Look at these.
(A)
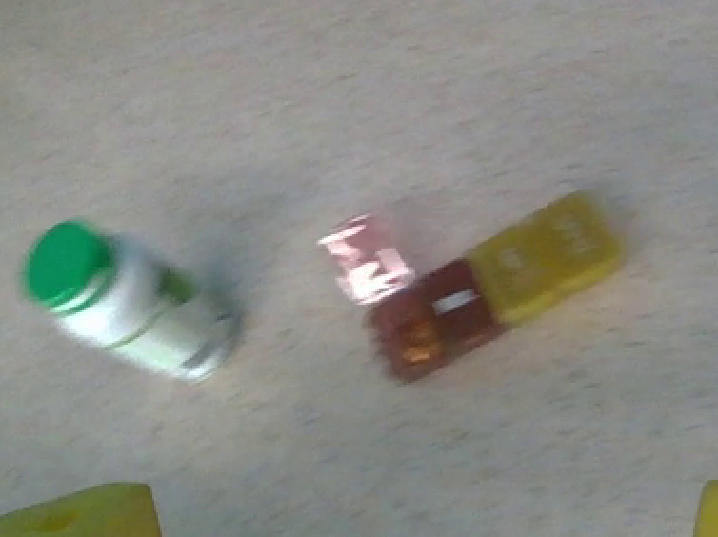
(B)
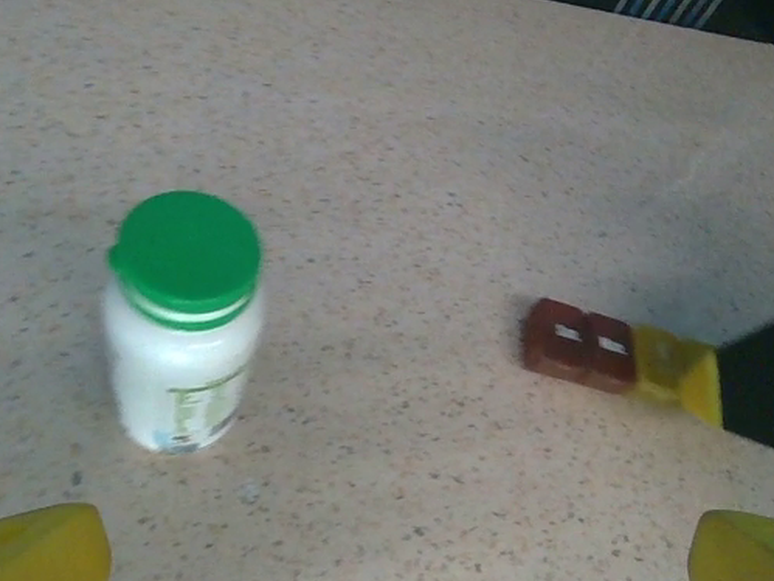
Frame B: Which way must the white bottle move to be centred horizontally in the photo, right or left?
right

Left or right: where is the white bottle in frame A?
left

